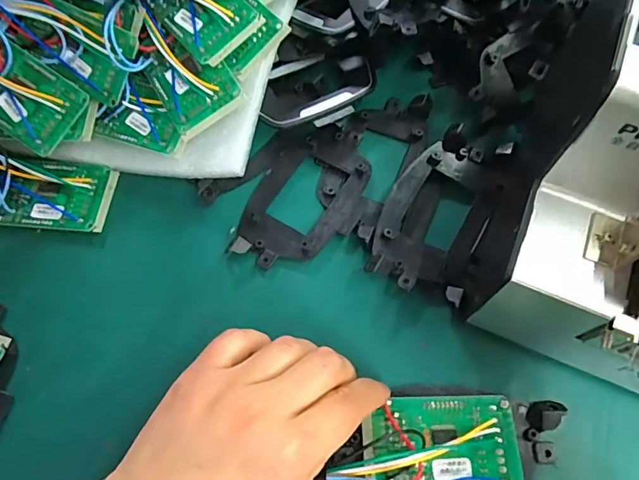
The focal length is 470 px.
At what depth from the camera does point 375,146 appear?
33.3 cm

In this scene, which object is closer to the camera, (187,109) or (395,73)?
(187,109)

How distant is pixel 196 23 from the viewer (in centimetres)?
30.9

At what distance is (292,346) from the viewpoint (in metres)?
0.231

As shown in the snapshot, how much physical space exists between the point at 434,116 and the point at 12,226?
0.297m

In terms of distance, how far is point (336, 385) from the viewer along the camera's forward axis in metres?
0.224

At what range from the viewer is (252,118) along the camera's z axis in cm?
31.1

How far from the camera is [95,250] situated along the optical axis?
30.4cm

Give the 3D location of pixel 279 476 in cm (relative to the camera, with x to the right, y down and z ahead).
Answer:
(-1.6, 9.6, 19.1)

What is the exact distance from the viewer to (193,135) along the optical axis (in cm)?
30.9

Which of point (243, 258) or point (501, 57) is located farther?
point (501, 57)

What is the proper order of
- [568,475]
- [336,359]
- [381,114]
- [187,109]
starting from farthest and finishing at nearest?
[381,114]
[187,109]
[568,475]
[336,359]

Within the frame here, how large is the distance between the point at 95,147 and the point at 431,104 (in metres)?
0.238

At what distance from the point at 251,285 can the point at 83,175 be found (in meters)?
0.142

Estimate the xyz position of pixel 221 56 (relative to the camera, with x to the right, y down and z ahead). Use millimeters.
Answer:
(-63, -117, 302)

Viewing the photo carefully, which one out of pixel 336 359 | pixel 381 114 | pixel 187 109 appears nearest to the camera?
pixel 336 359

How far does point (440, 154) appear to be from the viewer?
32.0cm

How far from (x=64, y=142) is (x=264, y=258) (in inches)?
6.06

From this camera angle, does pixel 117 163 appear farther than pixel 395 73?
No

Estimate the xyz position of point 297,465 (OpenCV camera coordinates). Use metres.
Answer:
(-0.009, 0.093, 0.195)

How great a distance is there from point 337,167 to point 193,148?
3.81 inches

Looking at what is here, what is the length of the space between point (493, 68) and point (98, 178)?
289 mm

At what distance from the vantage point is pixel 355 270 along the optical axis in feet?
0.973
